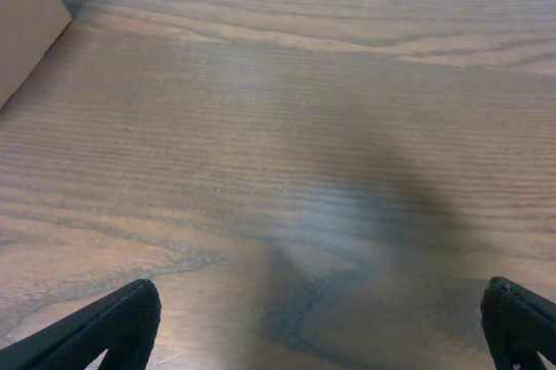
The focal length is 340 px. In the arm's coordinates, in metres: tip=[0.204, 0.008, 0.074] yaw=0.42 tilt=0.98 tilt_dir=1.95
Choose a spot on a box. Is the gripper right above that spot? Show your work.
Box: pixel (28, 21)
Spot straight below the gripper: (306, 341)
Error right in the picture ≈ -0.199 m
Error up in the picture ≈ 0.195 m
Picture right, in the arm's axes = (cos(yaw), sin(yaw)) = (cos(0.42), sin(0.42)) = (0.913, 0.408)
Picture up, in the arm's axes = (-sin(yaw), cos(yaw)) = (-0.408, 0.913)
Move = error right · picture right + error up · picture up = -0.199 · (0.913, 0.408) + 0.195 · (-0.408, 0.913) = (-0.261, 0.097) m
Goal = tip + move = (0.204, 0.008) + (-0.261, 0.097) = (-0.057, 0.105) m
Distance to move = √((-0.261)² + 0.097²) = 0.278 m
Lined up (within 0.02 m)? 0.278 ≥ 0.02, so no
